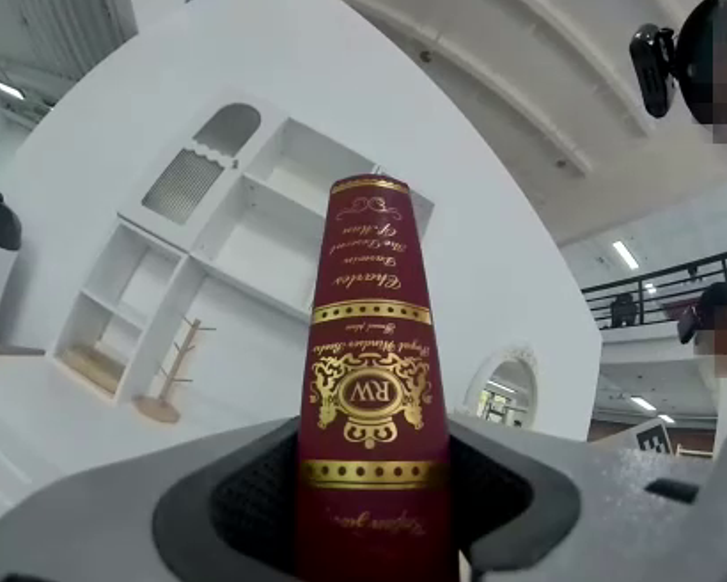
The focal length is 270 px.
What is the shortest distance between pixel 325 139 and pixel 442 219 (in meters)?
0.735

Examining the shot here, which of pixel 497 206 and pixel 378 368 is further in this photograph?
pixel 497 206

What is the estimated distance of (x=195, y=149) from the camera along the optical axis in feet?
2.453

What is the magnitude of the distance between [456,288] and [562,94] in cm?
467.9

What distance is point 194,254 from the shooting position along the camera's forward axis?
0.714m

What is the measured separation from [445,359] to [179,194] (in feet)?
4.112

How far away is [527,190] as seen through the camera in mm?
4543

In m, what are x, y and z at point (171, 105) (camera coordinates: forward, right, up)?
(0.953, -0.912, 0.883)

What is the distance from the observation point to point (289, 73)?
1.214m

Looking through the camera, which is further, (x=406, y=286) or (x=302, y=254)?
(x=302, y=254)

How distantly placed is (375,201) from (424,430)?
0.334ft

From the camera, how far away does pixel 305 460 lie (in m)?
0.092

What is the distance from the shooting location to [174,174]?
721mm

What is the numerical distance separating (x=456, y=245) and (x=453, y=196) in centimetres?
30.8

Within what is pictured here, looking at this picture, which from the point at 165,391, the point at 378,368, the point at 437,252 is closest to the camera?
the point at 378,368

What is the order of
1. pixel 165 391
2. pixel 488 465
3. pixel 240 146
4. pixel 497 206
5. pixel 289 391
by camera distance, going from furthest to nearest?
pixel 497 206 → pixel 289 391 → pixel 240 146 → pixel 165 391 → pixel 488 465

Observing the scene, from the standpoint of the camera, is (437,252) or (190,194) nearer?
(190,194)

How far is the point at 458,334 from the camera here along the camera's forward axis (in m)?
1.264

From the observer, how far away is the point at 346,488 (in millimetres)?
82

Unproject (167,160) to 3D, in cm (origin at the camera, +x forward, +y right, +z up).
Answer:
(71.0, -64.1, 42.9)

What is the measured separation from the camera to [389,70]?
1497mm

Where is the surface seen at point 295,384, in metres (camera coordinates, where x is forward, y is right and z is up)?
(0.971, -0.259, -0.356)

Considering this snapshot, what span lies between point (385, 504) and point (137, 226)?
948 mm
